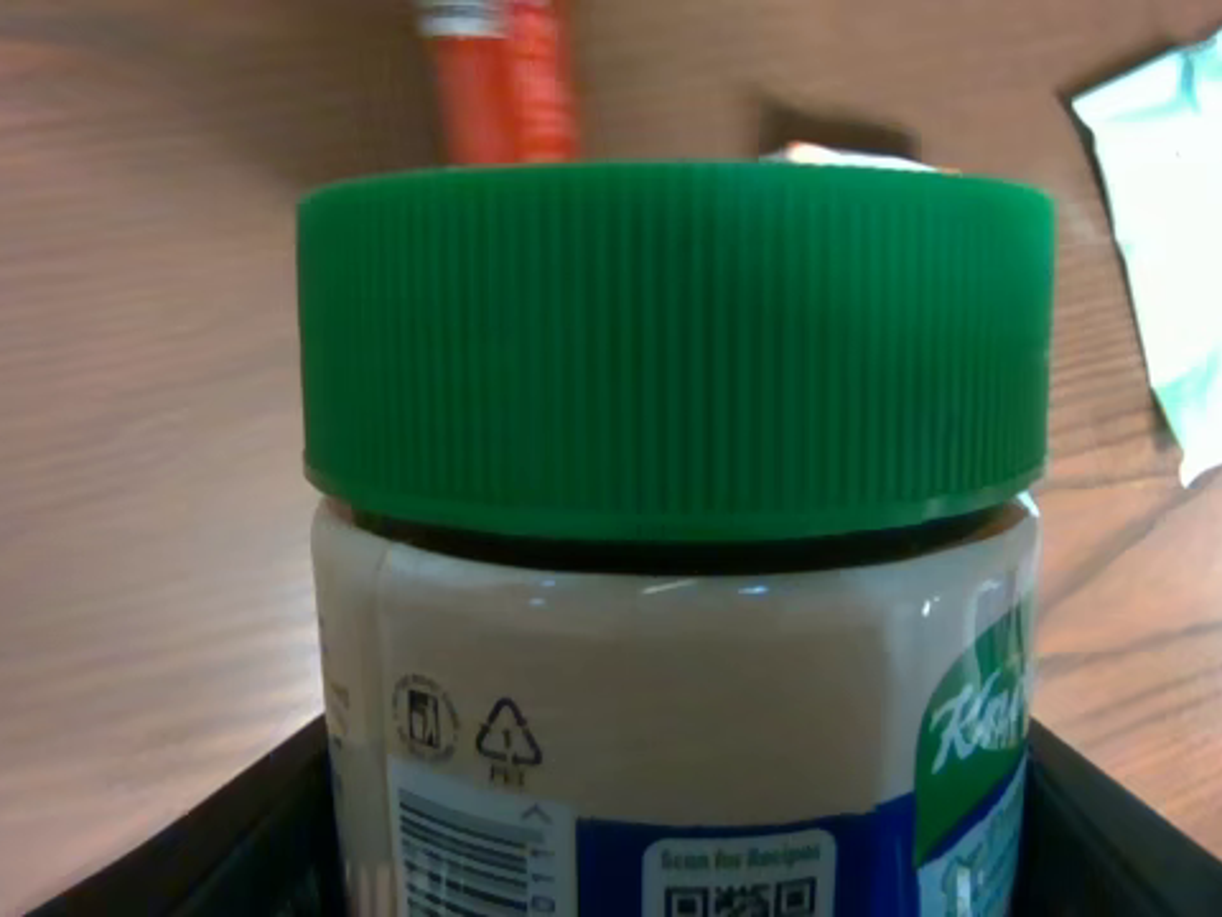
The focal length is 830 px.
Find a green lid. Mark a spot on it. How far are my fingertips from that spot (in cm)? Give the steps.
Where the fingertips would meet: pixel (674, 753), depth ≈ 9.5 cm
Green lid: pixel (663, 352), depth ≈ 5.4 cm
Forward = object depth − fingertip depth = 5.4 − 9.5 = -4.1 cm
Right of the fingertips ≈ 0.0 cm
Down from the fingertips ≈ -4.1 cm
Total distance = √(forward² + right² + down²) = √((-4.1)² + 0.0² + (-4.1)²) = 5.8 cm
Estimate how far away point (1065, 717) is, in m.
0.30
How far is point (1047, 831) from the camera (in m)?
0.07
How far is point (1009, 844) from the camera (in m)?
0.07
